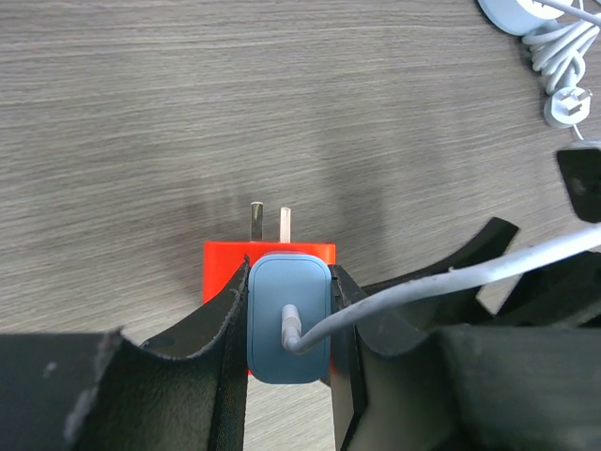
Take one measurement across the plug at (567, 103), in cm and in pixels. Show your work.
True size: about 3.7 cm
Edges: (567, 87), (567, 127)
Size in pixels = 127 - 87 = 40 px
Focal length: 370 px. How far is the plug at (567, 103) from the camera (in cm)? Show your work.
Distance from the camera = focal length * true size / size in pixels = 370 * 3.7 / 40 = 34.2 cm
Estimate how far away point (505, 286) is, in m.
0.35
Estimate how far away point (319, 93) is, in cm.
26.9
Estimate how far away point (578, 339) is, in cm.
3.5
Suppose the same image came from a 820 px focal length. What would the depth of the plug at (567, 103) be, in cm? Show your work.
Distance from the camera = focal length * true size / size in pixels = 820 * 3.7 / 40 = 75.8 cm
